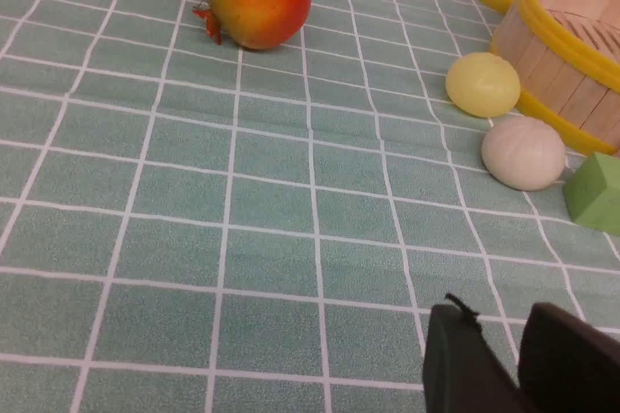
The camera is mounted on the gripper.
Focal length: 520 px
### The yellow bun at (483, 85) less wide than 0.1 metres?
yep

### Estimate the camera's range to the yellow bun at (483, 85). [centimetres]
36.7

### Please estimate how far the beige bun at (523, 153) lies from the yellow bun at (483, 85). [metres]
0.071

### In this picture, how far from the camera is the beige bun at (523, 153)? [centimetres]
32.1

